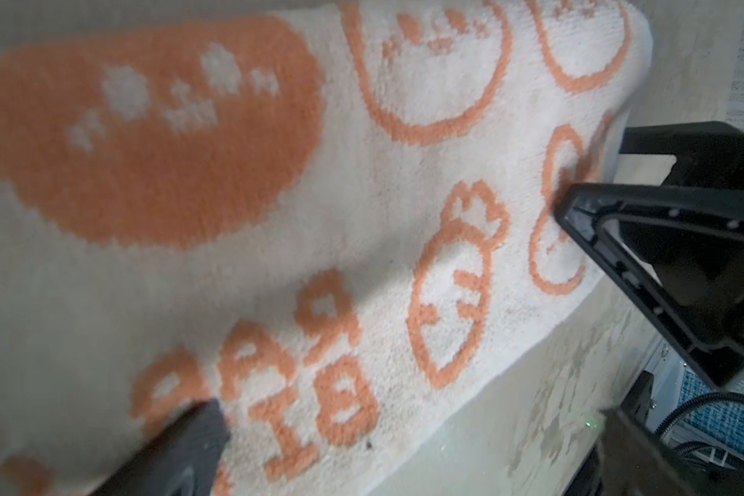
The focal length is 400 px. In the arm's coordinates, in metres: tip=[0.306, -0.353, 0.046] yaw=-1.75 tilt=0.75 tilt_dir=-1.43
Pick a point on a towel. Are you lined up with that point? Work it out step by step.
Towel: pixel (241, 210)
Spot straight below the gripper: (351, 384)
Error right in the picture ≈ -0.025 m
Error up in the picture ≈ 0.051 m
Picture right, in the arm's axes = (cos(yaw), sin(yaw)) = (cos(-1.75), sin(-1.75)) = (-0.178, -0.984)
Picture up, in the arm's axes = (-sin(yaw), cos(yaw)) = (0.984, -0.178)
Move = error right * picture right + error up * picture up = -0.025 * (-0.178, -0.984) + 0.051 * (0.984, -0.178) = (0.055, 0.016) m
Target = tip + move = (0.306, -0.353) + (0.055, 0.016) = (0.361, -0.337) m
Distance to move = sqrt(0.055^2 + 0.016^2) = 0.057 m
Lined up (within 0.02 m)? 0.057 >= 0.02, so no
